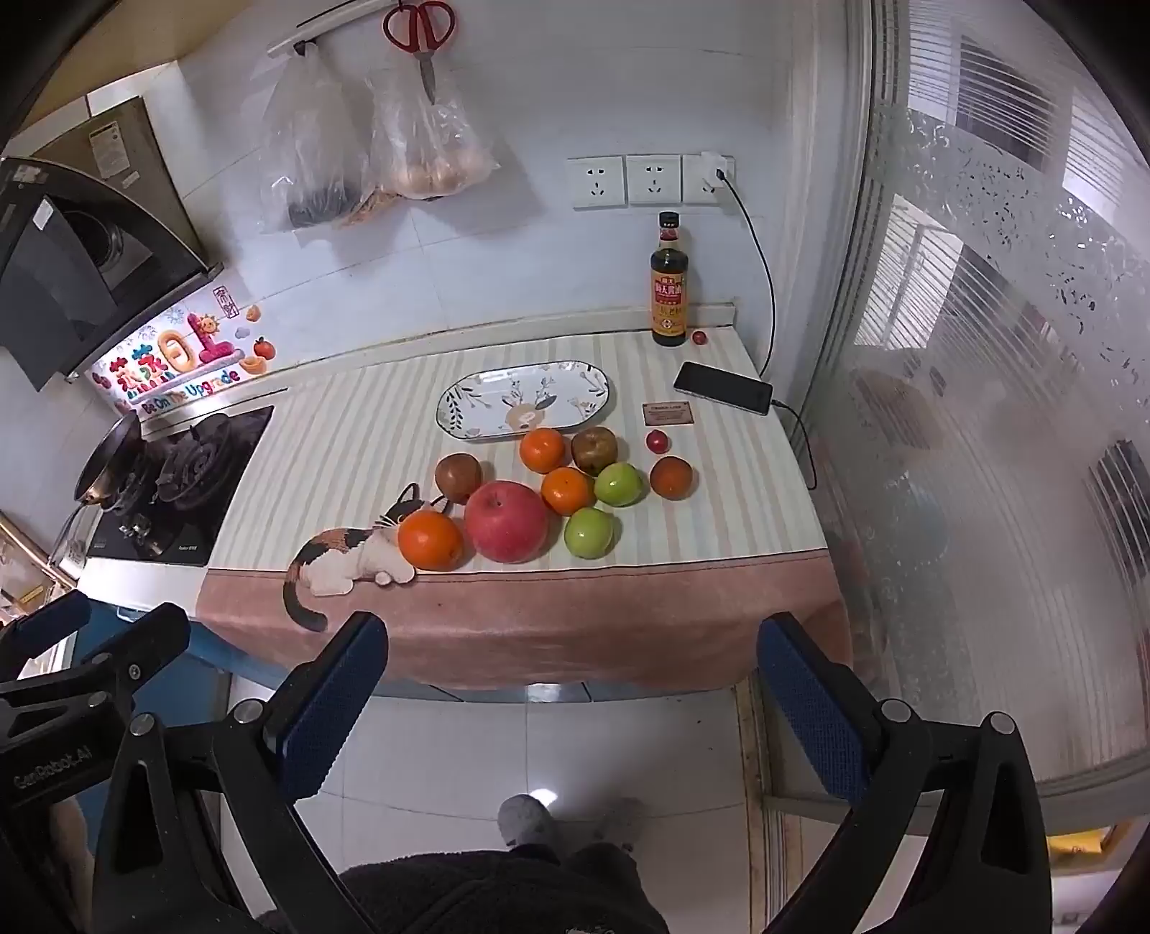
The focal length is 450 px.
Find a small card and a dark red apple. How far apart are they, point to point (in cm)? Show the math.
Small card: at (656, 413), depth ≈ 65.7 cm
Dark red apple: at (504, 516), depth ≈ 49.8 cm
Difference across the image ≈ 24.8 cm
Depth difference = 65.7 - 49.8 = 15.9 cm
Total distance = sqrt(difference across the image^2 + depth difference^2) = sqrt(24.8^2 + 15.9^2) = 29.5 cm
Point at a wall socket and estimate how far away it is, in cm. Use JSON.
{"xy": [593, 179], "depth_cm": 56.1}
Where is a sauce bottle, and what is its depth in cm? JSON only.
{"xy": [668, 261], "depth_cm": 62.4}
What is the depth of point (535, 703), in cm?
111.5
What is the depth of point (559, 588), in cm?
51.2
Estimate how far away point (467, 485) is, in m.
0.573
